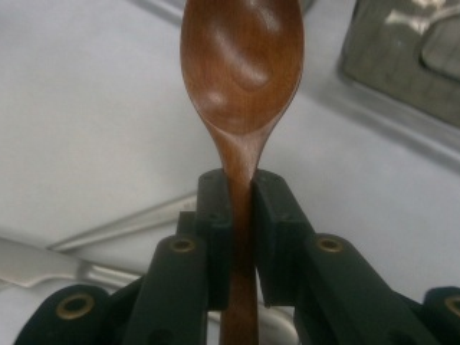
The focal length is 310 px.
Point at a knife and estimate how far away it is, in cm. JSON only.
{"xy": [22, 263], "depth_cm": 16.7}
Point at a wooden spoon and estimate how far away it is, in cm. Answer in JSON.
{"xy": [242, 33], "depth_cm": 8.3}
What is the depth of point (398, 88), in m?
0.160
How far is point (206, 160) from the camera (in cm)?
17.8
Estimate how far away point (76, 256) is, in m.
0.167
